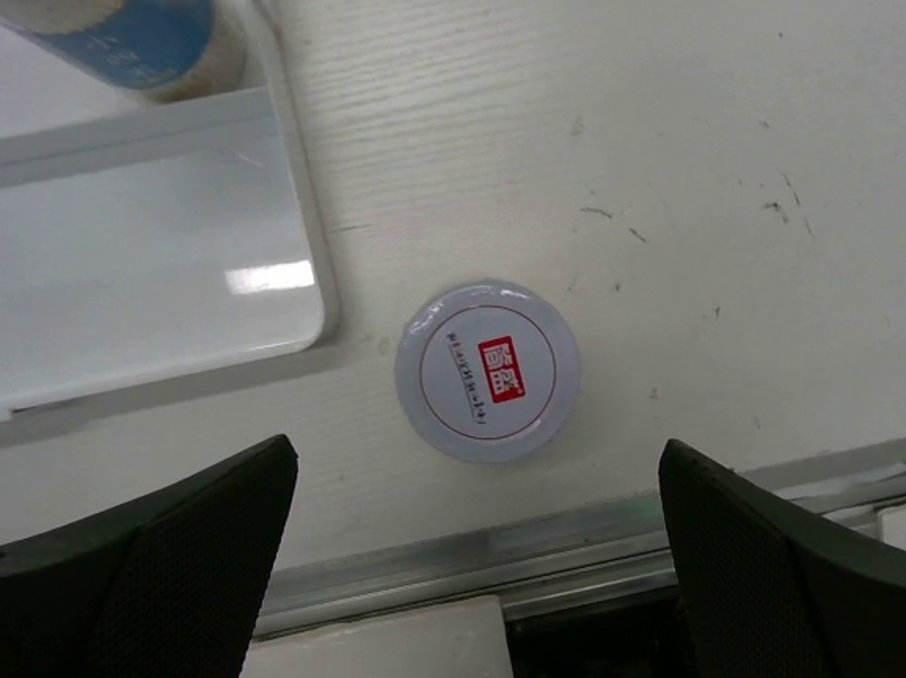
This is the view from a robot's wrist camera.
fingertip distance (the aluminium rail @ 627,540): 20 cm
